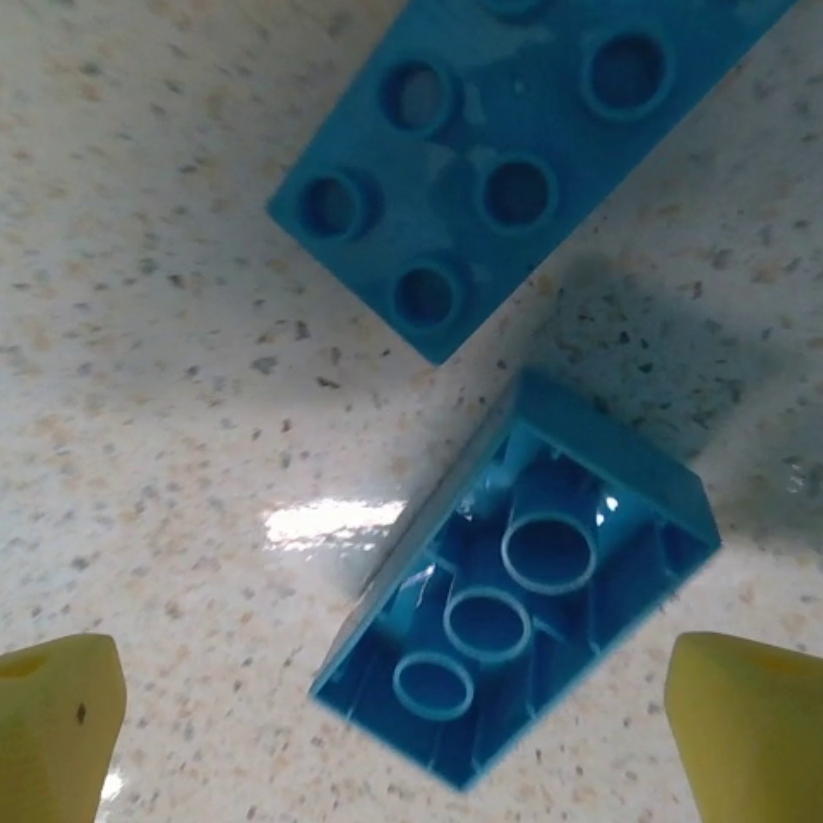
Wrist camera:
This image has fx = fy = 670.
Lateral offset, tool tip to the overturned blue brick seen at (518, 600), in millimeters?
right by 18
